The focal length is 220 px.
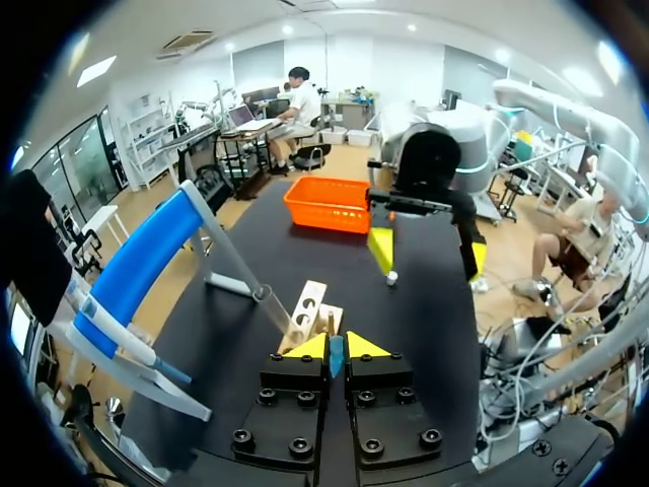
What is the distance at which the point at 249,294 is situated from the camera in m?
0.439

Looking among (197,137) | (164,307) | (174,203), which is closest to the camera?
(174,203)

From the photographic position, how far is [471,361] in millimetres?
328

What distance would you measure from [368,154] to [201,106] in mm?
2479

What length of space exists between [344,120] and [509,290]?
356.1 centimetres

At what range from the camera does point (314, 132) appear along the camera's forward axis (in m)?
2.315

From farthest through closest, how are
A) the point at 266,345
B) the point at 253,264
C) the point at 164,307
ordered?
the point at 164,307
the point at 253,264
the point at 266,345

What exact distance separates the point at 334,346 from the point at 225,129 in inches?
121.15

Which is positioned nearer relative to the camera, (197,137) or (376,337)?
(376,337)

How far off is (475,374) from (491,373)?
2.624 ft

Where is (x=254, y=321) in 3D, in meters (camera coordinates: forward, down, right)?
(0.404, 0.137, -0.166)

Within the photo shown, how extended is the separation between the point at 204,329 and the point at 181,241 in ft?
0.723

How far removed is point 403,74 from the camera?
10.603 feet

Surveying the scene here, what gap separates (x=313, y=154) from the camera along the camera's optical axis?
175.2 cm

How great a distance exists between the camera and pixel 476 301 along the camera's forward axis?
1.275 metres

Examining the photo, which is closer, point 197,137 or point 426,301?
point 426,301

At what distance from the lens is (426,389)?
0.304 metres

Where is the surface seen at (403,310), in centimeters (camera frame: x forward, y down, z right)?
(42.2, 11.8, 14.1)

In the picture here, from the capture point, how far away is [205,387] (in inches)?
11.58

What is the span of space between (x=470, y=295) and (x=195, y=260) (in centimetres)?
188.0

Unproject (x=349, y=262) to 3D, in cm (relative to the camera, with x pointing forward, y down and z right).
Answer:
(51.7, 1.9, 3.4)

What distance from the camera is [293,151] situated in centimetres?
275.0

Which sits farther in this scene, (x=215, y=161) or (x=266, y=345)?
(x=215, y=161)
